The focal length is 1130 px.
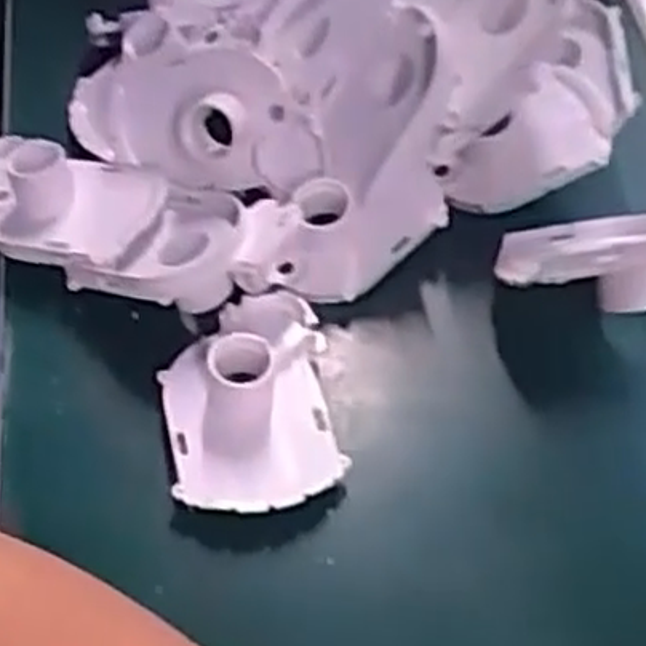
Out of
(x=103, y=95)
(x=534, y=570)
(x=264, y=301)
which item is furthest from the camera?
(x=103, y=95)

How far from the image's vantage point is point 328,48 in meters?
0.511

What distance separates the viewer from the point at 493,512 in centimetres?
45.0

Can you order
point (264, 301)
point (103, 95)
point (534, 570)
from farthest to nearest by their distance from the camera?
point (103, 95), point (264, 301), point (534, 570)

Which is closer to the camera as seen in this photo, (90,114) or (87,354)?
(87,354)

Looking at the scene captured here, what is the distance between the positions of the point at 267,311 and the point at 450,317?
3.37 inches

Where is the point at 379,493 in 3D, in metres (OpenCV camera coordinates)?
(0.023, 0.069, 0.457)

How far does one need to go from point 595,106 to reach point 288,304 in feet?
0.585

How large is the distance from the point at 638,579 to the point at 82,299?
0.263m

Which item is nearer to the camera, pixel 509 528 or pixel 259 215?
pixel 509 528

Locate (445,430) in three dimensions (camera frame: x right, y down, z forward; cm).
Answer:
(5.1, 4.5, 47.1)

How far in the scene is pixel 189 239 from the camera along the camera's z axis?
1.636ft

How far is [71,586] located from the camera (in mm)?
361

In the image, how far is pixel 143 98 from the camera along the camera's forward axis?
52.9 centimetres

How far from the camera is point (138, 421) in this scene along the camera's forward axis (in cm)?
46.8

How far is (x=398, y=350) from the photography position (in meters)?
0.504

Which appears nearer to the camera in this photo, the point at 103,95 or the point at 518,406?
the point at 518,406

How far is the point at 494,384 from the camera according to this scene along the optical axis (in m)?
0.485

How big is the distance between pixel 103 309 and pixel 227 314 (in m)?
0.056

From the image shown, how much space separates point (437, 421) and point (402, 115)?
0.130 metres

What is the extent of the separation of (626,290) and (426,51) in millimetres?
132

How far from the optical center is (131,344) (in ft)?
1.608

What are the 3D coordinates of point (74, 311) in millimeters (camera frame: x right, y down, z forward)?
(-110, -5, 496)
